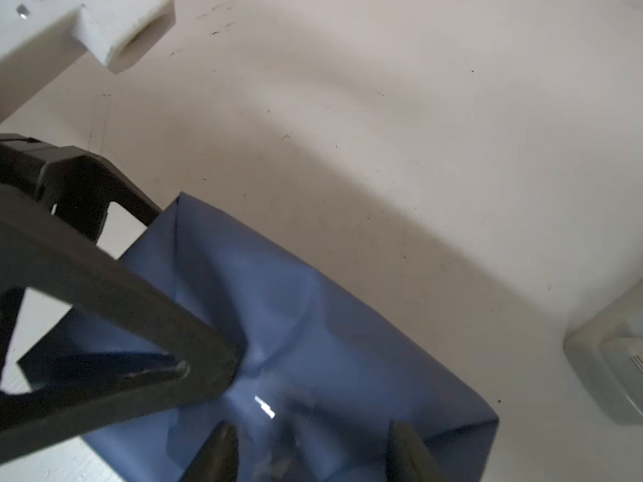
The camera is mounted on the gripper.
Prompt: Point 67,325 or point 251,12: which one is nearer the camera?
Response: point 67,325

Prompt: How far is point 629,279 away from point 528,134? Give it in inches. Roughly is fine. Number only.
Response: 5

Prompt: is the camera less than 27 inches away from point 408,132
Response: yes

Prompt: Say the depth of point 528,134. Give it in inches. Roughly is fine. Number only.
Response: 11

